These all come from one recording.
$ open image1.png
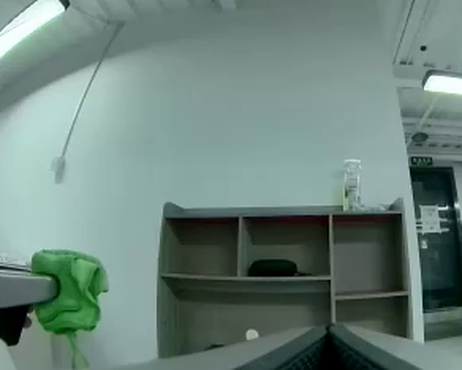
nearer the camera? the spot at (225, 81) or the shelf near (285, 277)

shelf near (285, 277)

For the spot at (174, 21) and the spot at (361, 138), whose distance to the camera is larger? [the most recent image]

spot at (174, 21)

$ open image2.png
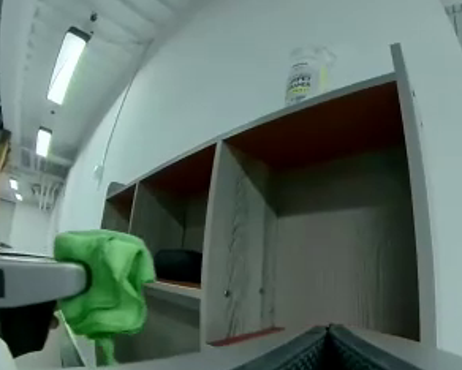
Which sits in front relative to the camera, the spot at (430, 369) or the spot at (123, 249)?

spot at (430, 369)

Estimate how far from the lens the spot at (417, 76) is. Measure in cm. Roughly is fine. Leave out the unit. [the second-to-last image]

165

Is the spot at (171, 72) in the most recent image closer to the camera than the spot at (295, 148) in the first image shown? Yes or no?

No

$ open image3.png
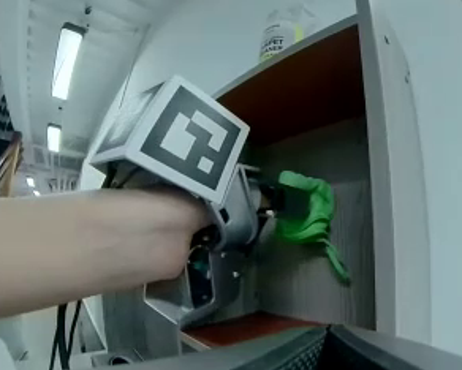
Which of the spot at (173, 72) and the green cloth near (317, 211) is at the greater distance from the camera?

spot at (173, 72)

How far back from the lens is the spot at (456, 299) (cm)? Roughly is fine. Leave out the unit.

14

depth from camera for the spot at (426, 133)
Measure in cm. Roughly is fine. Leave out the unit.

19

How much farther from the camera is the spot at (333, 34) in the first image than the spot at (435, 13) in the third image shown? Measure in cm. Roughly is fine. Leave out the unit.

98

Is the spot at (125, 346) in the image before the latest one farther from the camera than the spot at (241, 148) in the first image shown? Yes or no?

No

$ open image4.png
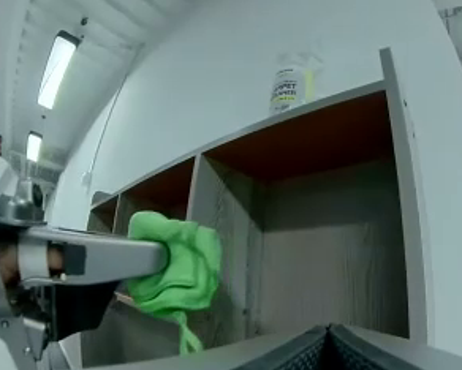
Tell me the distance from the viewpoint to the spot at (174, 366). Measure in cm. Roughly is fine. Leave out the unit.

7

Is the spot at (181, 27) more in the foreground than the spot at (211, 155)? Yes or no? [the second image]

No

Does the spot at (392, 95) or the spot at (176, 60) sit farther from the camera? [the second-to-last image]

spot at (176, 60)

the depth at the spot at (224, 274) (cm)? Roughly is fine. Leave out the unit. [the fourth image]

32

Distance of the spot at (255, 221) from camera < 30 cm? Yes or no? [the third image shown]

Yes

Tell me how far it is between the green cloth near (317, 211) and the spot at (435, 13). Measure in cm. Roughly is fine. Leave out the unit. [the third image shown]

31

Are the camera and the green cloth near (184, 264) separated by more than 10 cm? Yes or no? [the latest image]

Yes

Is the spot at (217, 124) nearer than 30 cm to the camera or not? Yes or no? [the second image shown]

No

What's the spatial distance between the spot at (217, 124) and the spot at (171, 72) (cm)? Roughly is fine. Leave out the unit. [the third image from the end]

70

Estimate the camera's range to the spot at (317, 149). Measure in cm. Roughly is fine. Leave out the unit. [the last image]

29

